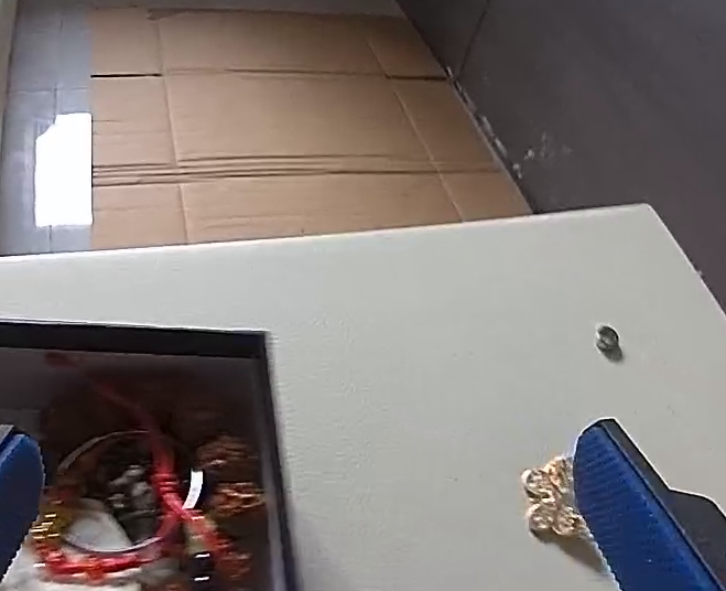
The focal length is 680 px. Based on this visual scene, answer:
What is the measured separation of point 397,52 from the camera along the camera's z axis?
1.33 m

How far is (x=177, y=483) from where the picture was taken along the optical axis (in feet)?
0.66

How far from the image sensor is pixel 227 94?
1.11m

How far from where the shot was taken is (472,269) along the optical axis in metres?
0.35

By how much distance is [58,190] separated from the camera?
2.913 feet

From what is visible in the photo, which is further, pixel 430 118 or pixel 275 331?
pixel 430 118

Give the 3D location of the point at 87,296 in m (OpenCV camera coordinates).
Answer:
(-0.119, 0.001, 0.277)

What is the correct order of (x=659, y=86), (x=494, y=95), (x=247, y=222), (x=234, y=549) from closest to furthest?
(x=234, y=549) < (x=659, y=86) < (x=247, y=222) < (x=494, y=95)

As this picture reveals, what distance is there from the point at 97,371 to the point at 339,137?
0.95m

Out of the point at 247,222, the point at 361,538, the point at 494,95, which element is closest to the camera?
the point at 361,538

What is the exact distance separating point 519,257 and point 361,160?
0.76m

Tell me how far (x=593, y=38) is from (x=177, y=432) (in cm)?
91.9

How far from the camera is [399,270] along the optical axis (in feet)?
1.09

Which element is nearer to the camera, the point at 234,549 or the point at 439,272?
the point at 234,549

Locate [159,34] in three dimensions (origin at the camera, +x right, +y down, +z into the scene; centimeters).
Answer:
(-38.4, -49.4, 117.8)

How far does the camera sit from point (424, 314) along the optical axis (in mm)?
321

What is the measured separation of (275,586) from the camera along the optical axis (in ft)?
0.60

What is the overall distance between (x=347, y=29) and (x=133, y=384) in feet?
4.17

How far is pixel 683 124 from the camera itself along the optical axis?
0.79 m

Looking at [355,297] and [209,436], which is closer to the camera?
[209,436]

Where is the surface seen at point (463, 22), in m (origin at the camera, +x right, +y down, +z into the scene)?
(0.203, -0.526, 1.235)

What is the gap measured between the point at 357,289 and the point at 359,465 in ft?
0.29

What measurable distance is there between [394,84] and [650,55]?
55.4cm
